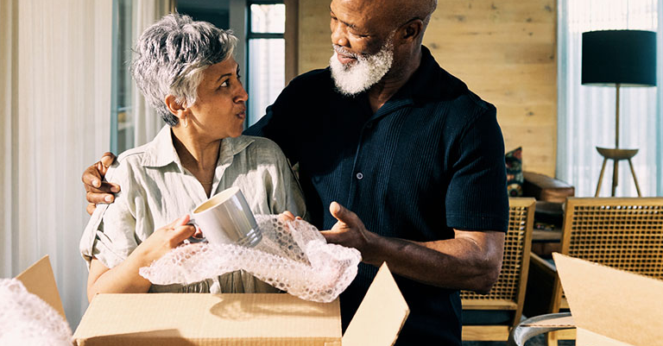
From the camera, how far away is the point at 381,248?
3.60ft

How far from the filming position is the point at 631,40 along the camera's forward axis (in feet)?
17.3

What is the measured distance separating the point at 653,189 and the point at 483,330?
4.14 m

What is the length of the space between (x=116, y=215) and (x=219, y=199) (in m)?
0.39

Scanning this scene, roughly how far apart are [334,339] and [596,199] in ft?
7.89

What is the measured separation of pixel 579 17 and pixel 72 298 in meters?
5.02

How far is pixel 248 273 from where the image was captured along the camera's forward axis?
1170 mm

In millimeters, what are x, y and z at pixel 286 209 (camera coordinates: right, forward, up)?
(-83, 1304, -66)

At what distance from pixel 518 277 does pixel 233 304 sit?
7.91ft

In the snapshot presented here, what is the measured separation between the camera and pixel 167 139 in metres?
1.31

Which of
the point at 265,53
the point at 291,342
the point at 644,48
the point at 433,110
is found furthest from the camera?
the point at 265,53

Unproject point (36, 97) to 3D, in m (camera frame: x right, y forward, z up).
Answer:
(-1.26, 3.02, 0.32)

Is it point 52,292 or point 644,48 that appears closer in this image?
point 52,292

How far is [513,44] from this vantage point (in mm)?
6517

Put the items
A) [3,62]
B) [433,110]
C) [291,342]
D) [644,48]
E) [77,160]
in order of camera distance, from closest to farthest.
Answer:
[291,342]
[433,110]
[3,62]
[77,160]
[644,48]

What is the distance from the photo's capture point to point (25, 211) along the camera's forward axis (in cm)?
290

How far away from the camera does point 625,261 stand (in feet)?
10.1

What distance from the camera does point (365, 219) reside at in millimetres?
1348

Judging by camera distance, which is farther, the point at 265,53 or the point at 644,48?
the point at 265,53

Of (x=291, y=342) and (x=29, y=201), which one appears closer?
(x=291, y=342)

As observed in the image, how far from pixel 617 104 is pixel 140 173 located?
498 cm

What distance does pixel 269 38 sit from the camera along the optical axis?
29.3 ft

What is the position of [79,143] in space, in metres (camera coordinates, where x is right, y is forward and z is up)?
(-1.34, 3.75, 0.16)
